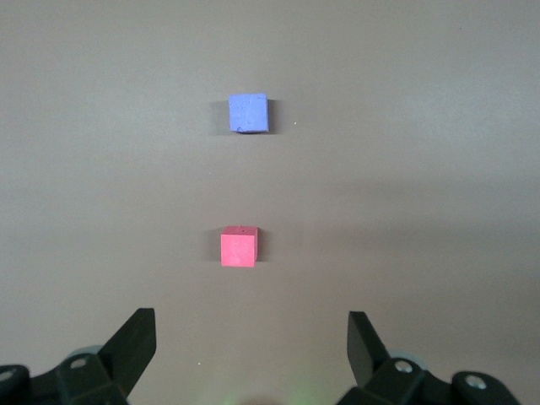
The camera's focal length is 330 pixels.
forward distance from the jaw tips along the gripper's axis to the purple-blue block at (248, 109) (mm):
389
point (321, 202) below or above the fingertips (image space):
above
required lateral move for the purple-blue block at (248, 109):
left
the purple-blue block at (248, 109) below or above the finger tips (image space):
above
